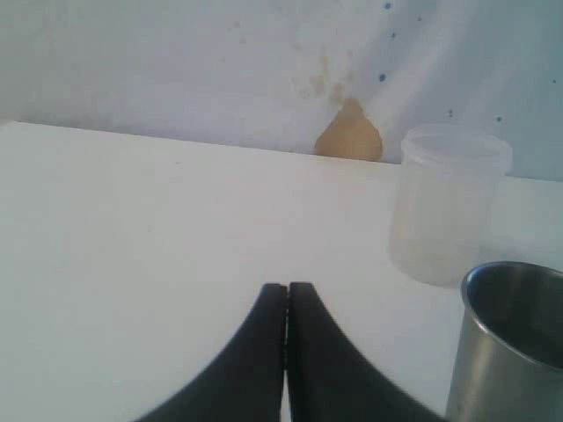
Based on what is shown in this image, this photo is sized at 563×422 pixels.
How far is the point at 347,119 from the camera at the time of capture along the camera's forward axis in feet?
2.298

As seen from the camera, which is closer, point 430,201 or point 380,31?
point 430,201

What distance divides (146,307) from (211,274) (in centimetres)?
7.1

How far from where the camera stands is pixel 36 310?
1.250ft

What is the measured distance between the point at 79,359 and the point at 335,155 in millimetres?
504

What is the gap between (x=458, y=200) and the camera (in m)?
0.399

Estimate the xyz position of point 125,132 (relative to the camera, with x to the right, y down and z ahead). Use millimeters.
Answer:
(-278, -107, 781)

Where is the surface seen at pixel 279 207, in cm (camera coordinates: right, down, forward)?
(-0.1, 2.1, 56.6)

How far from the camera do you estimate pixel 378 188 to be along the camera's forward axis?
63.5 centimetres

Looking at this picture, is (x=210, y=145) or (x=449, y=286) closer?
(x=449, y=286)

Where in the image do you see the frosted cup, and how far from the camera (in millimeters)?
[448,202], 402 millimeters

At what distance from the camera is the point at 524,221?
1.843 feet

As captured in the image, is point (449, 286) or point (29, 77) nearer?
point (449, 286)

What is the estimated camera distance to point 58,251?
460 millimetres

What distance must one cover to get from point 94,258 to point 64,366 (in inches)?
5.42

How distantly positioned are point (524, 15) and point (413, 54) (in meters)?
0.149

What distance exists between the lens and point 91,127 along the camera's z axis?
786mm

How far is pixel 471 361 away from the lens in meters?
0.232
